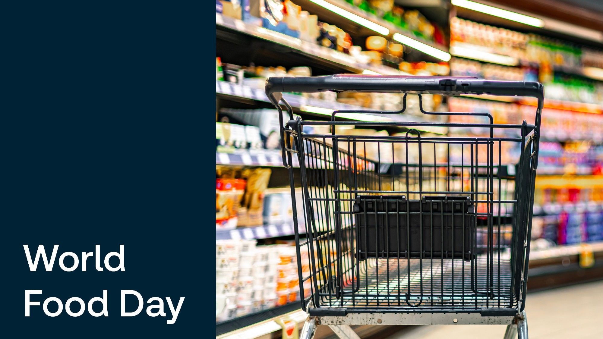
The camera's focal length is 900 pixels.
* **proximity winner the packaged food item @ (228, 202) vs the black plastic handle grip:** the black plastic handle grip
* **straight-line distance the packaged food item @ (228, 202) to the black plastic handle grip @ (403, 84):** 1.26 m
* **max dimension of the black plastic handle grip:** 0.63 m
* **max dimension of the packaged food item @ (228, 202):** 0.18 m
